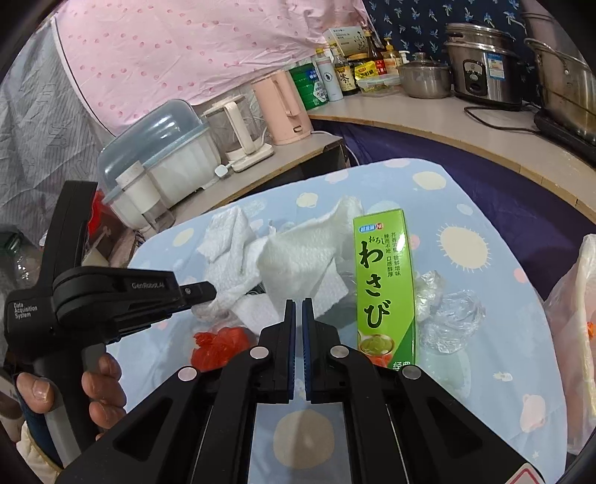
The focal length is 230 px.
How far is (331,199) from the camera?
327 millimetres

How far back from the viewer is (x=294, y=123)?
65.2cm

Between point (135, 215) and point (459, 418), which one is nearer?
point (459, 418)

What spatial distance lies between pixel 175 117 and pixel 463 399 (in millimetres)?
833

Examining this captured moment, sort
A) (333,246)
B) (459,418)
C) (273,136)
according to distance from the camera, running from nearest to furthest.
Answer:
(459,418) < (333,246) < (273,136)

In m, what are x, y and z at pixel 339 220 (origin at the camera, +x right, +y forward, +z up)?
(0.033, 0.187, 0.025)

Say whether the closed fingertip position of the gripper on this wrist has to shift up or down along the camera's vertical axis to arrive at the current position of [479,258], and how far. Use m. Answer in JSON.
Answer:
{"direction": "up", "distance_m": 0.028}

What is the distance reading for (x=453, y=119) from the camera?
1.205ft

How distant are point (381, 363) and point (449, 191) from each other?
26.7 cm

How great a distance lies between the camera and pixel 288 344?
89 mm

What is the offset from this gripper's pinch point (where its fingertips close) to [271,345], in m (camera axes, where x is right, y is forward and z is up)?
(-0.012, -0.041, -0.002)

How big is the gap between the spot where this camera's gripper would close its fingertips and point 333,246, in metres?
0.073

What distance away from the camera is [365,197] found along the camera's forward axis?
30.9 centimetres

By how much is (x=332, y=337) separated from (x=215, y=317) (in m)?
0.147

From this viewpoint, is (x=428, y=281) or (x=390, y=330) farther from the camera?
(x=428, y=281)

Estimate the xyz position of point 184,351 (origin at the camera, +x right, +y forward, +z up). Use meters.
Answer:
(-0.135, 0.228, -0.119)

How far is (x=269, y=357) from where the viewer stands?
0.253 ft

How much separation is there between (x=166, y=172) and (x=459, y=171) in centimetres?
74.6

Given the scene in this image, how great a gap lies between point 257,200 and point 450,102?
2.025ft

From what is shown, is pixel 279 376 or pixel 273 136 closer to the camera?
pixel 279 376

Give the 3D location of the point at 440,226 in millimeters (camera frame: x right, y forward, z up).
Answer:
(166, 234, 28)

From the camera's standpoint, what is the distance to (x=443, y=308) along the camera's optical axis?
174 millimetres

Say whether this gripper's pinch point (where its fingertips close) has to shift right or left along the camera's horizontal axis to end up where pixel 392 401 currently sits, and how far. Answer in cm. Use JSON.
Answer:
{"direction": "right", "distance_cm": 3.0}

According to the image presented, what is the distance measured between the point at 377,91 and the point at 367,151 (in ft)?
0.820

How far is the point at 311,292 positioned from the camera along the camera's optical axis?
17.4cm

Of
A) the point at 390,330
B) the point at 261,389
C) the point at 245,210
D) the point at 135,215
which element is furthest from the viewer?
the point at 135,215

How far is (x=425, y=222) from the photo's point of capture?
24.5cm
